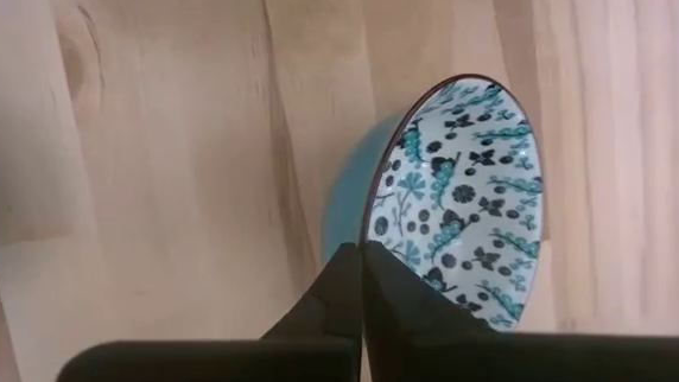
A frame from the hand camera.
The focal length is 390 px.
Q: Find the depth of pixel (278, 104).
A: 18.3 centimeters
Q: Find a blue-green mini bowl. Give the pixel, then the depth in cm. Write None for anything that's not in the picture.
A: (462, 203), 18.2 centimeters
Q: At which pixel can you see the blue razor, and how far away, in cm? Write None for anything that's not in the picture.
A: None
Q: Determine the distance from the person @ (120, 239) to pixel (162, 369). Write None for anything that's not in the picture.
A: None
